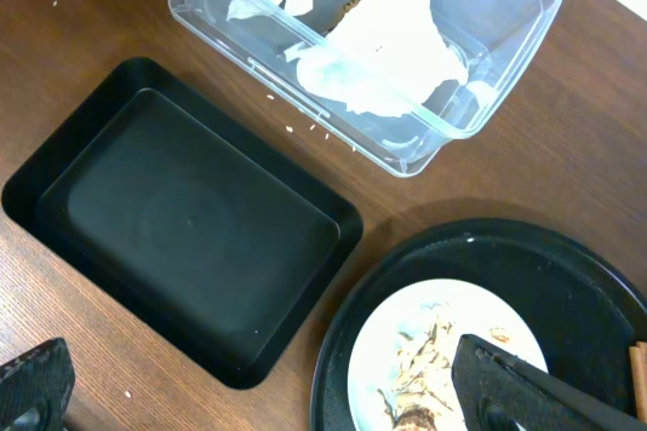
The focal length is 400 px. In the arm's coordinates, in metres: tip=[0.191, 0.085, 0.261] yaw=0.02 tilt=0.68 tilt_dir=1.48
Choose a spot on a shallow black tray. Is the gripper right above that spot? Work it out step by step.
Shallow black tray: at (210, 235)
Where the gripper would land: (237, 320)
Gap right in the image ≈ -0.027 m
Gap up in the image ≈ 0.078 m
Image right, in the arm's axes = (cos(yaw), sin(yaw)) = (cos(0.02), sin(0.02)) = (1.000, 0.020)
Image up, in the arm's axes = (-sin(yaw), cos(yaw)) = (-0.020, 1.000)
Move = gap right × image right + gap up × image up = -0.027 × (1.000, 0.020) + 0.078 × (-0.020, 1.000) = (-0.029, 0.077) m
Target = tip + move = (0.191, 0.085) + (-0.029, 0.077) = (0.162, 0.162) m
Distance to move = √((-0.029)² + 0.077²) = 0.082 m
Lined up (within 0.02 m)? 0.082 ≥ 0.02, so no
